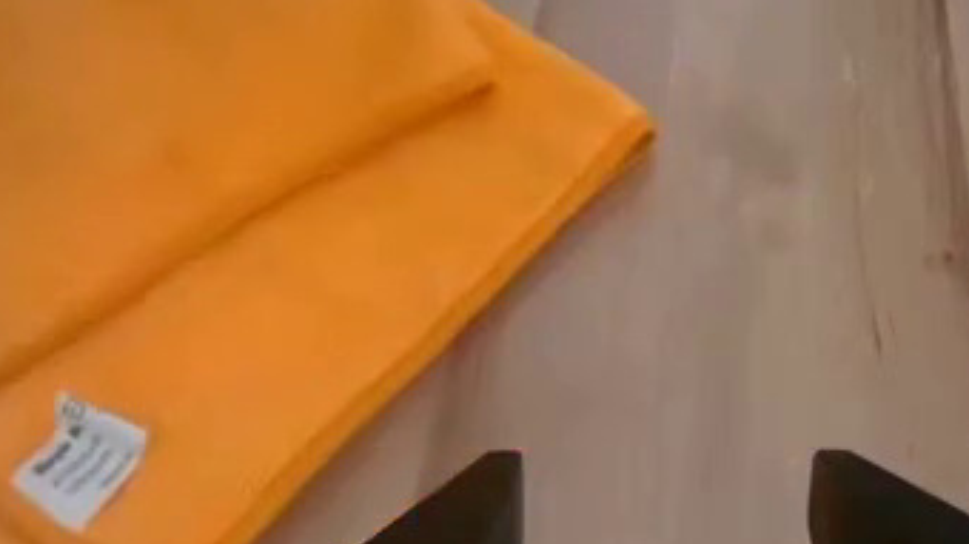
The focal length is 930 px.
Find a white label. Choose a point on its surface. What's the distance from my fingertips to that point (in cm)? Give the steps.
Where the fingertips would meet: at (681, 486), depth ≈ 10.9 cm
White label: at (78, 468), depth ≈ 19.5 cm
Forward = object depth - fingertip depth = 19.5 - 10.9 = 8.6 cm
Right of the fingertips ≈ -11.9 cm
Down from the fingertips ≈ 1.1 cm
Distance = √(forward² + right² + down²) = √(8.6² + (-11.9)² + 1.1²) = 14.7 cm
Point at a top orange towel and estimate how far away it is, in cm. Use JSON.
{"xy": [21, 81], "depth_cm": 21.5}
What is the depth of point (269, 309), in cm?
22.3
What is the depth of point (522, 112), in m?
0.264
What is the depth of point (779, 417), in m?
0.225
